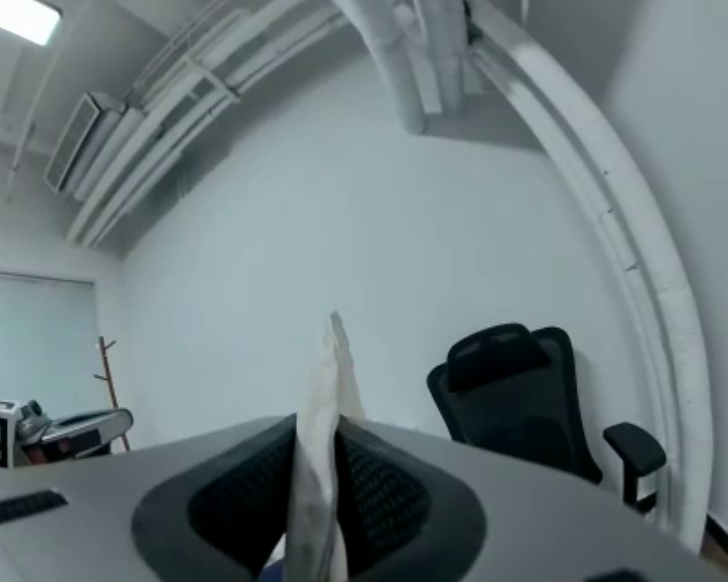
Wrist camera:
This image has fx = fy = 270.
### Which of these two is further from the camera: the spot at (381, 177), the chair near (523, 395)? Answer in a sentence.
My answer is the spot at (381, 177).

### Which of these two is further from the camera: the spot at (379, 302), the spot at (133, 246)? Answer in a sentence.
My answer is the spot at (133, 246).

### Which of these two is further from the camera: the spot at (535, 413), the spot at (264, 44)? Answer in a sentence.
My answer is the spot at (264, 44).

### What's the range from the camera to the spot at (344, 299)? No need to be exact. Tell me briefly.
Looks like 122 cm.

